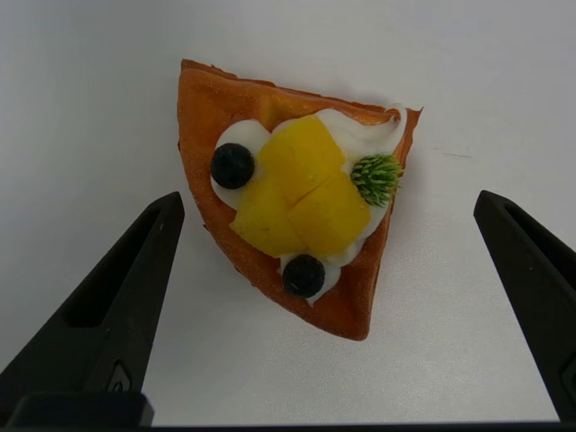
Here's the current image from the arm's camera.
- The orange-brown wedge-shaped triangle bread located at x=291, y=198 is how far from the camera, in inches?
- The orange-brown wedge-shaped triangle bread located at x=291, y=198 sits 4.3 in from the camera.
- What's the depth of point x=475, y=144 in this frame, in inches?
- Point x=475, y=144 is at a depth of 6.3 in.
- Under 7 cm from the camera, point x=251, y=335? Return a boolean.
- False
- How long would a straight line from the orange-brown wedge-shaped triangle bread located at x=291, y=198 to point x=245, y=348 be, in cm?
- The distance of the orange-brown wedge-shaped triangle bread located at x=291, y=198 from point x=245, y=348 is about 8.2 cm.
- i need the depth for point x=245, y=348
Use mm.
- Point x=245, y=348 has a depth from the camera of 162 mm.
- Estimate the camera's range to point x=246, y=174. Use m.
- The depth of point x=246, y=174 is 0.112 m.
